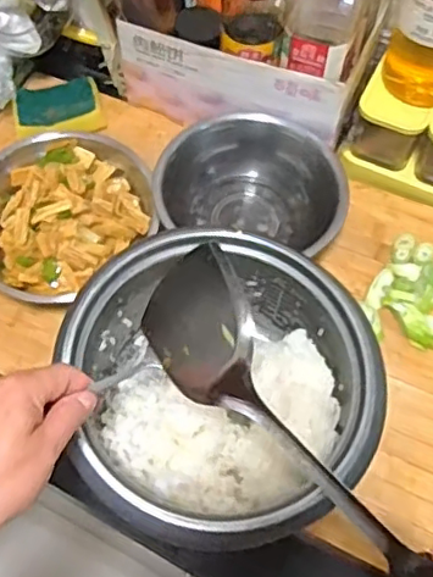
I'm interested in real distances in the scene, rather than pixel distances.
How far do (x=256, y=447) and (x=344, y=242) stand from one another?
235 mm

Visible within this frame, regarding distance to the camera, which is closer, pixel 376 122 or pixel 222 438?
pixel 222 438

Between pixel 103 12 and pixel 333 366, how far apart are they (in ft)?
1.389

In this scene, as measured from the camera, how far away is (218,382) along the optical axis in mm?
429

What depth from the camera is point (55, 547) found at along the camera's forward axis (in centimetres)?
122.6

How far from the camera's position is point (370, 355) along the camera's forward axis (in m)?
0.525

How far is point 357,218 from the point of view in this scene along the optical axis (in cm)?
70.7

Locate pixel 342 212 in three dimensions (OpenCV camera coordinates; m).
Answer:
(0.113, -0.070, 0.635)

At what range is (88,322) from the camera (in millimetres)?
530

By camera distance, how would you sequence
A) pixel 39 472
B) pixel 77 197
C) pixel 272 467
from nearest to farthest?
pixel 39 472 → pixel 272 467 → pixel 77 197

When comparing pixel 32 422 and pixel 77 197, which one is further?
pixel 77 197

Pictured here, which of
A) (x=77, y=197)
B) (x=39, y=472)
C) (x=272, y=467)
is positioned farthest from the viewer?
(x=77, y=197)

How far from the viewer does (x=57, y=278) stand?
0.615m

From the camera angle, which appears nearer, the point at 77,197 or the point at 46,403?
the point at 46,403

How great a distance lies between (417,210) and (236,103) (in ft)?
0.701

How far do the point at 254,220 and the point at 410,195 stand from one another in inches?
6.52

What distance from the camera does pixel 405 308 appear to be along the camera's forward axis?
2.119 ft

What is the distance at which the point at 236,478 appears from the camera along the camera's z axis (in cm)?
56.0

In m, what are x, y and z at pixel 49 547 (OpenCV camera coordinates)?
(-0.291, 0.441, 1.226)

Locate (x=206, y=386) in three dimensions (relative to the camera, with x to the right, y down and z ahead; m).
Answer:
(-0.007, 0.059, 0.439)

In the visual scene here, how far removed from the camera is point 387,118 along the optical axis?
2.204ft

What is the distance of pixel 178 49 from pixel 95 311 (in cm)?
29.0

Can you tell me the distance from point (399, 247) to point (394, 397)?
14.9cm
